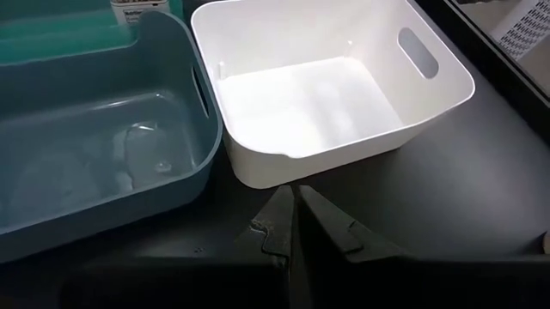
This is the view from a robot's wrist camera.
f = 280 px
For the spot at pixel (263, 184) and the spot at pixel (501, 69), which is farther from the camera? spot at pixel (501, 69)
For the spot at pixel (449, 128) and the spot at pixel (186, 254), which is farther from the camera? spot at pixel (449, 128)
For the spot at pixel (24, 252) and the spot at pixel (299, 178), which is farther from the camera? spot at pixel (299, 178)
What depth does the camera see the spot at pixel (275, 32) at? [centimetres] Number only. 25.7
Give the 3D distance separating the spot at pixel (501, 69) and the spot at pixel (24, 252). [centimetres] Number only. 49.2
